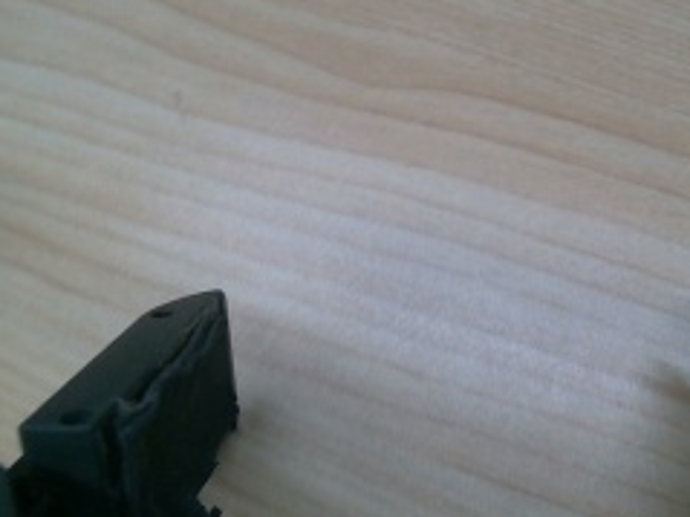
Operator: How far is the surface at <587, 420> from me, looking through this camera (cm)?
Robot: 10.1
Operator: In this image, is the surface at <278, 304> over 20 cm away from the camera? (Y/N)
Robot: N
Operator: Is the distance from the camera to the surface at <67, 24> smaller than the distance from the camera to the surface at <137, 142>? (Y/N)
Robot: N
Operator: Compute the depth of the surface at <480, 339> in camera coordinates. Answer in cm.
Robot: 11.0
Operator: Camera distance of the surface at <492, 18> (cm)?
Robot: 15.0
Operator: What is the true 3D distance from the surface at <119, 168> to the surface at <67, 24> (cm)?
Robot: 5.0
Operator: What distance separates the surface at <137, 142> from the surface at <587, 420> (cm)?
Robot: 10.8
